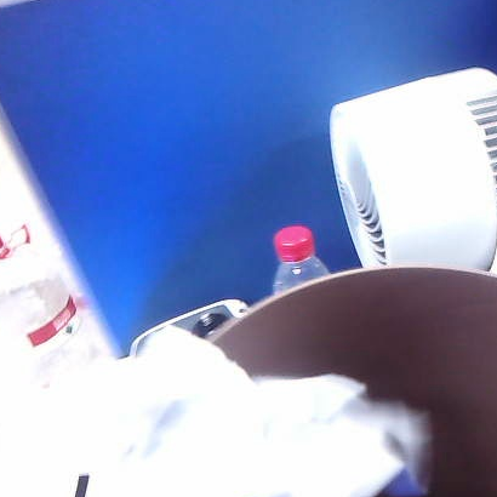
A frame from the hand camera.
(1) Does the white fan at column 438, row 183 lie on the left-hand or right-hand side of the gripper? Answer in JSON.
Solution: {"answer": "right"}
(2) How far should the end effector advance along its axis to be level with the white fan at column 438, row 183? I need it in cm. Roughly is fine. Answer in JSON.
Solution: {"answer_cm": 33}
